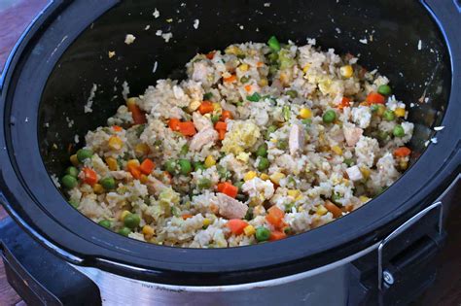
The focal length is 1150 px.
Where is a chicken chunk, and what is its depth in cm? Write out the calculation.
Pixel: (230, 207)
Opposite edges: (218, 200), (245, 214)
Span in the image = sqrt((245 - 218)^2 + (214 - 200)^2) = 30 px
True span ≈ 2.0 cm
Depth = focal length * true span / span in the image = 1150 * 2.0 / 30 = 76.7 cm
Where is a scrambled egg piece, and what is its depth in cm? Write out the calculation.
Pixel: (240, 137)
Opposite edges: (223, 151), (257, 125)
Span in the image = sqrt((257 - 223)^2 + (151 - 125)^2) = 43 px
True span ≈ 2.9 cm
Depth = focal length * true span / span in the image = 1150 * 2.9 / 43 = 77.6 cm
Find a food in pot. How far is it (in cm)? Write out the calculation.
Pixel: (242, 148)
Opposite edges: (67, 188), (406, 113)
Span in the image = sqrt((406 - 67)^2 + (188 - 113)^2) = 347 px
True span ≈ 24.0 cm
Depth = focal length * true span / span in the image = 1150 * 24.0 / 347 = 79.5 cm
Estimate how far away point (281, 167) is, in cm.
78.0
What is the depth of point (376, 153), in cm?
79.1
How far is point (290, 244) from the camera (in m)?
0.634
